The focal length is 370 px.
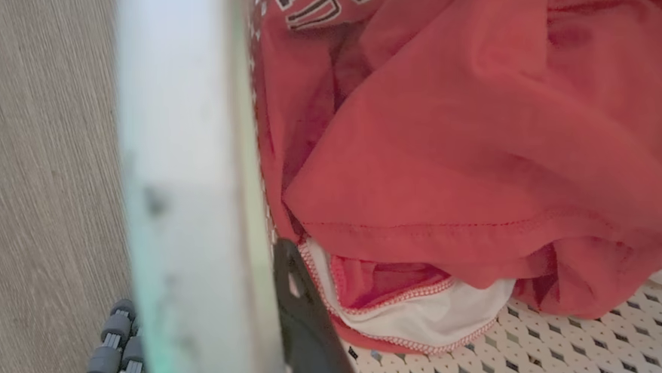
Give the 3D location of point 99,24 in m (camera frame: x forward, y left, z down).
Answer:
(0.297, 0.199, -0.141)

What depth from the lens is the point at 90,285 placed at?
13.30 inches

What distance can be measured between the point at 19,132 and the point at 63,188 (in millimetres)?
61

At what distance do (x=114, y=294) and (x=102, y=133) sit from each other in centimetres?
16.4

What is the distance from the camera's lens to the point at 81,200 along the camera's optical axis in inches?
12.60

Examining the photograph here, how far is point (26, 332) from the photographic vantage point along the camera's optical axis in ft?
1.077

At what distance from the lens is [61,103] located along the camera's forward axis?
11.76 inches

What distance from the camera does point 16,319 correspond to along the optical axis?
0.323 metres

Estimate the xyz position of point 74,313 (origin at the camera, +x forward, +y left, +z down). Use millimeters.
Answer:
(339, 263, 131)

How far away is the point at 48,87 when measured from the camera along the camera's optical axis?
0.293 meters

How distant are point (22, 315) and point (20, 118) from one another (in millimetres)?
199

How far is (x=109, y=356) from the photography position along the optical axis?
23.2 cm

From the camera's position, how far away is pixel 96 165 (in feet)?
1.044

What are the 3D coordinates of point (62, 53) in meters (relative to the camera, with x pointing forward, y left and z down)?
(0.292, 0.232, -0.117)

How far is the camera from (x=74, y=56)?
0.295m
